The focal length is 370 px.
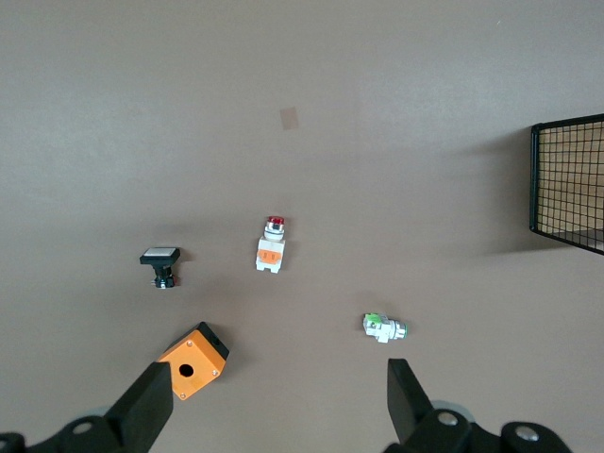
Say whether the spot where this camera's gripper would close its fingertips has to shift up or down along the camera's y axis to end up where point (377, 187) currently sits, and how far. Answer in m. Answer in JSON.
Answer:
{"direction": "up", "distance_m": 0.126}

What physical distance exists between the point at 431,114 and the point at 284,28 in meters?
0.237

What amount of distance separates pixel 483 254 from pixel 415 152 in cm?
19.0

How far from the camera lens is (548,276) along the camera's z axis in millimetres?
562

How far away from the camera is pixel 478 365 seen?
1.951 ft

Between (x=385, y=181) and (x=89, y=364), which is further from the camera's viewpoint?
(x=89, y=364)

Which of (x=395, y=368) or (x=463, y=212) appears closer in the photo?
(x=395, y=368)

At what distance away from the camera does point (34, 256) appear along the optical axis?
0.572 meters

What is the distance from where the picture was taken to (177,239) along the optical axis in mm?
563

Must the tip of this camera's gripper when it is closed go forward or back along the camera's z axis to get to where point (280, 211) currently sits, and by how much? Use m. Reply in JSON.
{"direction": "forward", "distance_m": 0.386}

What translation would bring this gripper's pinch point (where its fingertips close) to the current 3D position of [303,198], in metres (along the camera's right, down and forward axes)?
(0.008, -0.110, 0.382)

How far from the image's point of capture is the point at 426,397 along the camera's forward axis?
0.119m

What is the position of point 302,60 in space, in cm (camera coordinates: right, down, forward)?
(-0.3, -23.6, 50.7)

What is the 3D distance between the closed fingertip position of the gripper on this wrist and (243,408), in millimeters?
523

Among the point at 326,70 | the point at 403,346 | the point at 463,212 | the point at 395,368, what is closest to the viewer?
the point at 395,368

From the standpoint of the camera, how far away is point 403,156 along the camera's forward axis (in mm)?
531

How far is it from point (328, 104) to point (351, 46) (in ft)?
0.269

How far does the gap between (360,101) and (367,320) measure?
32.3 cm

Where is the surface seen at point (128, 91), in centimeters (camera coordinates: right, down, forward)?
(-25.2, -20.0, 51.9)

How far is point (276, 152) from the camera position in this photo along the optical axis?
1.748 feet

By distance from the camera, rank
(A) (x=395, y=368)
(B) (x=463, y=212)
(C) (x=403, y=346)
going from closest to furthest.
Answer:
(A) (x=395, y=368)
(B) (x=463, y=212)
(C) (x=403, y=346)

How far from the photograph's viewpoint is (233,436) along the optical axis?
0.631 meters

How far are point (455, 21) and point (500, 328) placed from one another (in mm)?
464

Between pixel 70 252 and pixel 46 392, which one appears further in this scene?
pixel 46 392

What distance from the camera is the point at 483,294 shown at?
1.871ft

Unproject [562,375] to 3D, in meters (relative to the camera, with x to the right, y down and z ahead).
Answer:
(0.423, 0.237, 0.595)

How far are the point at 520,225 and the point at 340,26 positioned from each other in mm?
390
